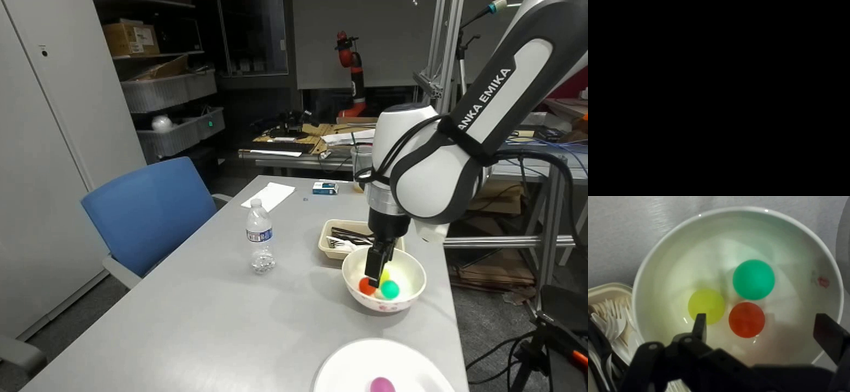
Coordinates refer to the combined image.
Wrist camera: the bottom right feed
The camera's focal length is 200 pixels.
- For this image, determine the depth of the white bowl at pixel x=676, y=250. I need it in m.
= 0.177
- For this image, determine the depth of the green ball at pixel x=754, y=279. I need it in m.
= 0.193
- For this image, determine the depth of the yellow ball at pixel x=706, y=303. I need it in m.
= 0.204
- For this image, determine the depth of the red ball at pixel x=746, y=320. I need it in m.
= 0.205
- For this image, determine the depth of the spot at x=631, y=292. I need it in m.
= 0.191
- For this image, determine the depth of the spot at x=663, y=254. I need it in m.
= 0.165
